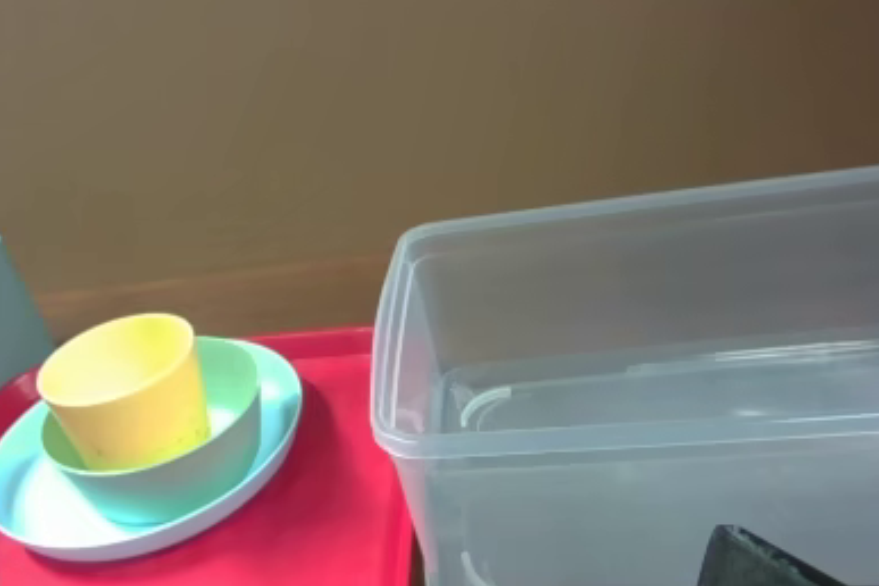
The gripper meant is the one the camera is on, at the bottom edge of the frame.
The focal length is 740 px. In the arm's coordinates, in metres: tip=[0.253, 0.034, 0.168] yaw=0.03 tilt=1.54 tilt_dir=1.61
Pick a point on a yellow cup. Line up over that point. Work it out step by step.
Yellow cup: pixel (121, 391)
Spot straight below the gripper: below the image
Offset right in the image ≈ -0.128 m
Offset up in the image ≈ 0.217 m
Image right, in the arm's axes = (cos(yaw), sin(yaw)) = (cos(0.03), sin(0.03)) = (1.000, 0.030)
Image up, in the arm's axes = (-sin(yaw), cos(yaw)) = (-0.030, 1.000)
Move = offset right × image right + offset up × image up = -0.128 × (1.000, 0.030) + 0.217 × (-0.030, 1.000) = (-0.135, 0.213) m
New position = tip + move = (0.253, 0.034) + (-0.135, 0.213) = (0.118, 0.247) m
Length of the move = √((-0.135)² + 0.213²) = 0.252 m
Lined up before the move (within 0.02 m)? 0.252 ≥ 0.02, so no
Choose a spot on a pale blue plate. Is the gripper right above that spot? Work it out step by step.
Pale blue plate: pixel (42, 514)
Spot straight below the gripper: below the image
Offset right in the image ≈ -0.200 m
Offset up in the image ≈ 0.227 m
Image right, in the arm's axes = (cos(yaw), sin(yaw)) = (cos(0.03), sin(0.03)) = (1.000, 0.030)
Image up, in the arm's axes = (-sin(yaw), cos(yaw)) = (-0.030, 1.000)
Move = offset right × image right + offset up × image up = -0.200 × (1.000, 0.030) + 0.227 × (-0.030, 1.000) = (-0.207, 0.221) m
New position = tip + move = (0.253, 0.034) + (-0.207, 0.221) = (0.046, 0.255) m
Length of the move = √((-0.207)² + 0.221²) = 0.303 m
Lined up (within 0.02 m)? 0.303 ≥ 0.02, so no
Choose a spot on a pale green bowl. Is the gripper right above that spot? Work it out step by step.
Pale green bowl: pixel (162, 491)
Spot straight below the gripper: below the image
Offset right in the image ≈ -0.116 m
Offset up in the image ≈ 0.197 m
Image right, in the arm's axes = (cos(yaw), sin(yaw)) = (cos(0.03), sin(0.03)) = (1.000, 0.030)
Image up, in the arm's axes = (-sin(yaw), cos(yaw)) = (-0.030, 1.000)
Move = offset right × image right + offset up × image up = -0.116 × (1.000, 0.030) + 0.197 × (-0.030, 1.000) = (-0.122, 0.194) m
New position = tip + move = (0.253, 0.034) + (-0.122, 0.194) = (0.131, 0.228) m
Length of the move = √((-0.122)² + 0.194²) = 0.229 m
Lined up (within 0.02 m)? 0.229 ≥ 0.02, so no
